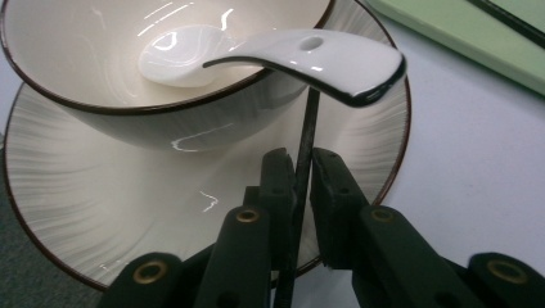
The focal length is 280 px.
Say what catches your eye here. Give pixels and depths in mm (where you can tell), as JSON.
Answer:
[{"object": "plate", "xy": [97, 193], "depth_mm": 131}, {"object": "chopstick", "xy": [306, 137]}]

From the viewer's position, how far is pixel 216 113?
0.08 metres

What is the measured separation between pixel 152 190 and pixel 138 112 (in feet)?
0.23

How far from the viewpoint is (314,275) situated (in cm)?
11.9

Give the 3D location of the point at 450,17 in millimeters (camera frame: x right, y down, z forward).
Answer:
(114, -88, 177)

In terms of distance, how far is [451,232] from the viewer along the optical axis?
0.12m

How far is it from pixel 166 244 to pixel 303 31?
10.2cm

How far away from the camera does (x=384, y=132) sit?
0.397 feet

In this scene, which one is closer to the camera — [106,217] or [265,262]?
[265,262]

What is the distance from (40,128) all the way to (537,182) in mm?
240

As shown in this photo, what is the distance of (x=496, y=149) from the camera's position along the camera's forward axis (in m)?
0.14

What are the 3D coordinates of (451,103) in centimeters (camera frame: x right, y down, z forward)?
(10.0, -2.8, 15.4)

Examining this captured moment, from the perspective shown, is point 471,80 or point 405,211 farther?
point 471,80

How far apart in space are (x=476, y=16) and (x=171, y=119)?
0.20m

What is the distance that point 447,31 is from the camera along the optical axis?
0.17m

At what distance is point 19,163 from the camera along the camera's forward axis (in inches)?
4.73

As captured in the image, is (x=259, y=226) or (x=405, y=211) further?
(x=405, y=211)

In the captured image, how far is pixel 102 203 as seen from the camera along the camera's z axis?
0.423 ft
